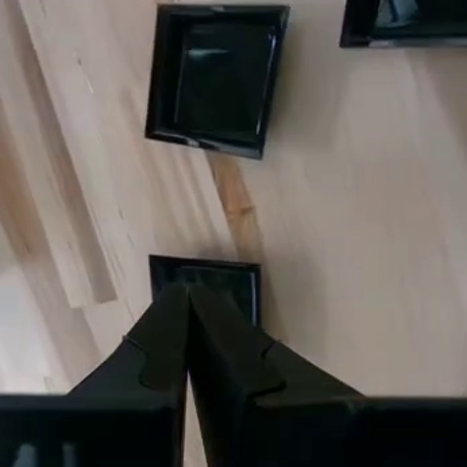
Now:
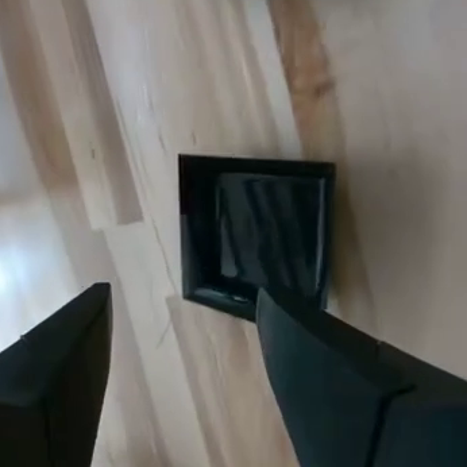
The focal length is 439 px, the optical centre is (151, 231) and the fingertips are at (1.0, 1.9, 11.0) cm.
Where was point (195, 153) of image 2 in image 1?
[161, 254]
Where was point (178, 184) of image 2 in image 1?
[150, 277]
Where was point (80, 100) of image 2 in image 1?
[58, 208]
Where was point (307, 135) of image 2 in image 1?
[238, 240]
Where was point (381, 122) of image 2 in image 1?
[285, 233]
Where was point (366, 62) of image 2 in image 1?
[272, 197]
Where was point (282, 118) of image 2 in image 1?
[221, 230]
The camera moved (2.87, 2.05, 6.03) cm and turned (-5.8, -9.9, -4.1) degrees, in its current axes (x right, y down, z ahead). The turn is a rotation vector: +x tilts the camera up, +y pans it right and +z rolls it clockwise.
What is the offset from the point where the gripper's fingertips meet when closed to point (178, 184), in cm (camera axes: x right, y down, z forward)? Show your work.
In image 1: (150, 277)
Lens distortion: small
Corrected for the turn = (150, 277) rotated by (5.8, 9.9, 4.1) degrees = (225, 235)
Parallax in y = 235 − 184 = 51 px
Pixels from centre = 235 − 231 = 4 px
Depth = (focal length × move down − pixels from centre × move ahead) ÷ parallax = (439 × 2.05 − 4 × 6.03) ÷ 51 = (899.95 − 24.12) ÷ 51 = 875.83 ÷ 51 = 17.2 cm
Right of the camera = (x − centre x) × depth ÷ focal length = (178 − 151) × 17.2 ÷ 439 = 1.1 cm
Down from the camera = (y − centre y) × depth ÷ focal length = (184 − 231) × 17.2 ÷ 439 = -1.8 cm
Offset = (right, down, depth) − fingertips = (1.1, -1.8, 17.2) − (1.0, 1.9, 11.0) = (0.1, -3.7, 6.2) cm
If I closed now, would that point be between the fingertips? no
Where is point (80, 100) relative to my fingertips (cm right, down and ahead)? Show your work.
In image 1: (58, 208)
Lens distortion: small
Corrected for the turn = (58, 208) rotated by (5.8, 9.9, 4.1) degrees = (138, 160)
Parallax in y = 160 − 100 = 60 px
Pixels from centre = 160 − 231 = -71 px
Depth = (focal length × move down − pixels from centre × move ahead) ÷ parallax = (439 × 2.05 − (-71) × 6.03) ÷ 60 = (899.95 − (-428.13)) ÷ 60 = 1328.08 ÷ 60 = 22.1 cm
Right of the camera = (x − centre x) × depth ÷ focal length = (80 − 151) × 22.1 ÷ 439 = -3.6 cm
Down from the camera = (y − centre y) × depth ÷ focal length = (100 − 231) × 22.1 ÷ 439 = -6.6 cm
Offset = (right, down, depth) − fingertips = (-3.6, -6.6, 22.1) − (1.0, 1.9, 11.0) = (-4.6, -8.5, 11.1) cm
If I closed now, would that point be between the fingertips? no
